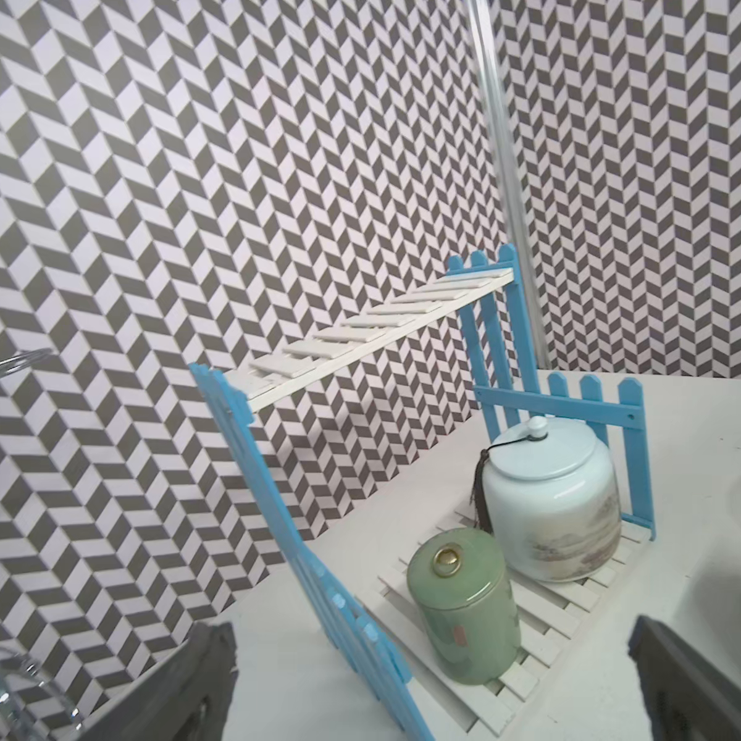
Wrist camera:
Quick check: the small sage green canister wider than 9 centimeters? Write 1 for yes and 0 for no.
0

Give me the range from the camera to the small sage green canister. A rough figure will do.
32 centimeters

